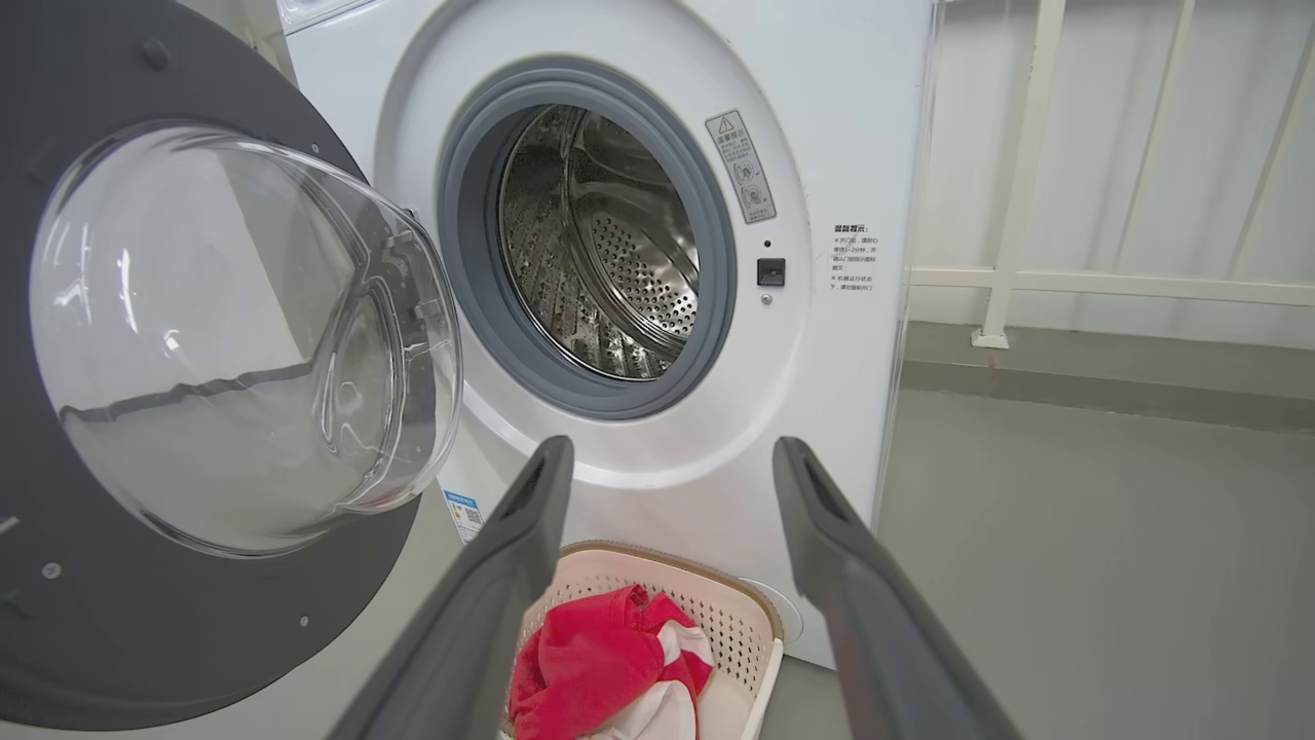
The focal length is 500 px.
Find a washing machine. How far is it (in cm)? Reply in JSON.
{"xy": [604, 273], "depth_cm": 93.7}
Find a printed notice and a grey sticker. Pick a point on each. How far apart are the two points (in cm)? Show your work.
Printed notice: pixel (851, 265), depth: about 37.4 cm
Grey sticker: pixel (727, 130), depth: about 38.7 cm
Gap across the image: about 14.2 cm
Depth gap = 38.7 - 37.4 = 1.3 cm
Straight-line distance = sqrt(gap across the image^2 + depth gap^2) = sqrt(14.2^2 + 1.3^2) = 14.3 cm
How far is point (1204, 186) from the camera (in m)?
0.980
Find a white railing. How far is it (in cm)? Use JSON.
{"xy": [1002, 279], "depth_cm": 114.4}
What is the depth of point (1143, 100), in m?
0.967
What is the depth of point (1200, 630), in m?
0.597
